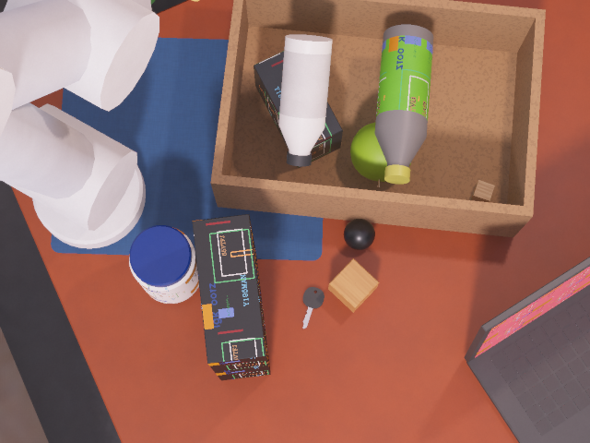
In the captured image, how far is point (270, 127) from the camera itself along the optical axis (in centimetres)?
146.2

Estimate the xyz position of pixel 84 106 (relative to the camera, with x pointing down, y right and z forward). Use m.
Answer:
(-0.150, -0.276, 1.472)

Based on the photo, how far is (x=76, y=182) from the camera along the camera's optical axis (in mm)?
1225

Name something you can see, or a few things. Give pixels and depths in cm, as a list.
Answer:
- cube (482,191): 142.1 cm
- ball (359,233): 139.5 cm

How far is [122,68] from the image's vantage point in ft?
3.505

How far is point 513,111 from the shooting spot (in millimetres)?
1462

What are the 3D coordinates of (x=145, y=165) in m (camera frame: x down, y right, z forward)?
(-0.072, -0.194, 1.454)

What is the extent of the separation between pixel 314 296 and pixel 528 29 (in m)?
0.428

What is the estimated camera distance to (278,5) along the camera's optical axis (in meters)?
1.418

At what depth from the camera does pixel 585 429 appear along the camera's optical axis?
1.369 meters

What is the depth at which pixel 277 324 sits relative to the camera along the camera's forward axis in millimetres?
1410

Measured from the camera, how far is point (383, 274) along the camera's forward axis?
1423mm

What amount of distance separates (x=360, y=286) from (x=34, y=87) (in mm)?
549

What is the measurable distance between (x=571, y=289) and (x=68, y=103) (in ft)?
2.232

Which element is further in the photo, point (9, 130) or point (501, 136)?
point (501, 136)

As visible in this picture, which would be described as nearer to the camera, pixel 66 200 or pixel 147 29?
pixel 147 29

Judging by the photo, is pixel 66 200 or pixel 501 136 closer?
pixel 66 200

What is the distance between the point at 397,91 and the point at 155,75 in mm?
342
